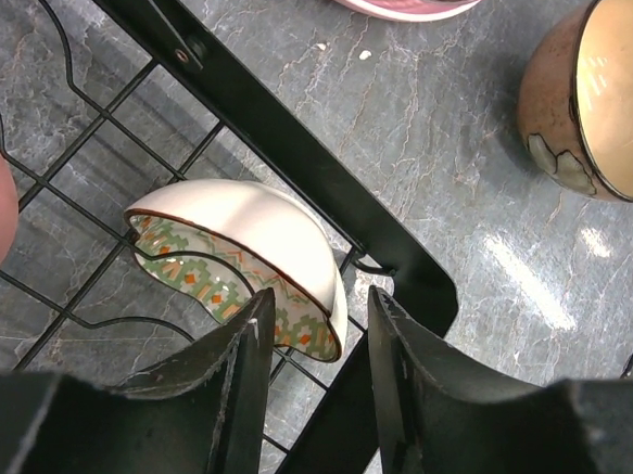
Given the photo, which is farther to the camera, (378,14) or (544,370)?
(544,370)

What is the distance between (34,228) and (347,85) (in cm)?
17.2

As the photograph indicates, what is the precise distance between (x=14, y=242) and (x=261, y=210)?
11.5 centimetres

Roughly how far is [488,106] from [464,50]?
40 millimetres

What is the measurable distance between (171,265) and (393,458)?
0.143 m

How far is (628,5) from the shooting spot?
0.257m

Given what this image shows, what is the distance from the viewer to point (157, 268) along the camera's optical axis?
0.196 m

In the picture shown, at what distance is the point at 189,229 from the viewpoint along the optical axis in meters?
0.183

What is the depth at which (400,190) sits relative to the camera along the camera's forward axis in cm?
25.9

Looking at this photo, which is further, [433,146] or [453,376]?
[433,146]

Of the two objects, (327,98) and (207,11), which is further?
(327,98)

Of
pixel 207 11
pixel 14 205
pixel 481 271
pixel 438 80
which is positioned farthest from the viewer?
pixel 481 271

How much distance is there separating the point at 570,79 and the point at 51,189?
25.4 centimetres

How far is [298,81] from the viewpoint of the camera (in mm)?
230

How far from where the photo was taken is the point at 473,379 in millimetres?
71

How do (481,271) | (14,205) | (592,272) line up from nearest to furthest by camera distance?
(14,205)
(481,271)
(592,272)

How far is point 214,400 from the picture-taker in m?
0.068

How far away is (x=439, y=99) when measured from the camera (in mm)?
270

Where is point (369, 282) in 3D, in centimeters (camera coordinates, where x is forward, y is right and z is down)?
(25.2, 3.2, 2.7)

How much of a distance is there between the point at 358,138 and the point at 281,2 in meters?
0.082

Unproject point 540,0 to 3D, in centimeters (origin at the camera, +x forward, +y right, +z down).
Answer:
(30.6, 16.2, -17.2)

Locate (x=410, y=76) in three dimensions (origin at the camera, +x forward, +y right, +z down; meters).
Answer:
(0.260, 0.058, -0.098)

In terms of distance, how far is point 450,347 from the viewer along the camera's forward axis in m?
0.093
